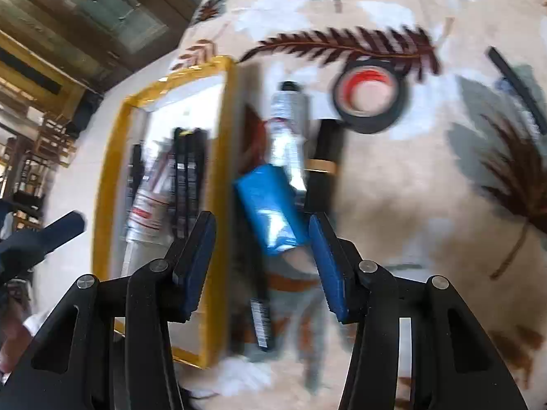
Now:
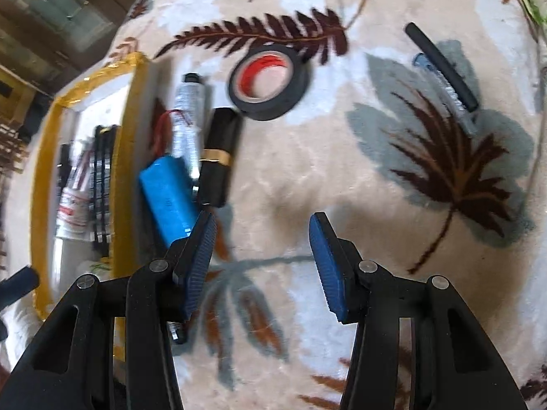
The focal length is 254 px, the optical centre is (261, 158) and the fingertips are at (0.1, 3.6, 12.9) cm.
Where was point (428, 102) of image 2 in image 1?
[509, 125]
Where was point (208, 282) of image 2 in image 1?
[303, 290]
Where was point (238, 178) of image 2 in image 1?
[344, 190]
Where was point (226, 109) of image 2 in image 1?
[330, 121]
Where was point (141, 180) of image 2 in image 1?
[239, 187]
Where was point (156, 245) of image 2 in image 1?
[252, 254]
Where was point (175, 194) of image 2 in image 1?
[278, 203]
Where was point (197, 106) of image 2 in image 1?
[298, 115]
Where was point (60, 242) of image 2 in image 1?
[133, 245]
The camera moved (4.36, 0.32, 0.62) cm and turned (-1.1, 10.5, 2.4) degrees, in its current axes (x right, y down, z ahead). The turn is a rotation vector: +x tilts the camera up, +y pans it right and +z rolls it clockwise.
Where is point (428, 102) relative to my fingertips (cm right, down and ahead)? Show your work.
Same point in image 1: (509, 125)
Lens distortion: too large to triangulate
Depth ≈ 13.8 cm
Right of the camera ≈ 11.0 cm
Down from the camera ≈ -3.7 cm
From the fingertips = (right, down, depth) - fingertips = (11.0, -3.7, 13.8) - (0.1, 3.6, 12.9) = (10.9, -7.3, 0.9) cm
Would the fingertips close on that exact spot? no
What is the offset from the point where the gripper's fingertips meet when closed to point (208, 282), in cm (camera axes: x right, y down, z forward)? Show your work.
Same point in image 1: (303, 290)
Lens distortion: too large to triangulate
Depth ≈ 16.2 cm
Right of the camera ≈ -3.8 cm
Down from the camera ≈ 8.7 cm
From the fingertips = (right, down, depth) - fingertips = (-3.8, 8.7, 16.2) - (0.1, 3.6, 12.9) = (-3.9, 5.1, 3.3) cm
Would the fingertips close on that exact spot? no
